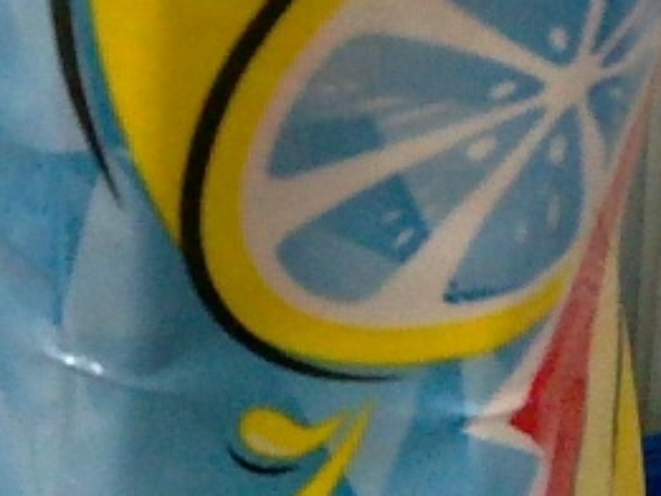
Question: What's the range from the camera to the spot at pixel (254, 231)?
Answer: 0.06 m.

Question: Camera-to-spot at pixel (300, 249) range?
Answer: 0.06 m.

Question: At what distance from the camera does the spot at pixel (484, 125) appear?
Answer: 0.06 m.

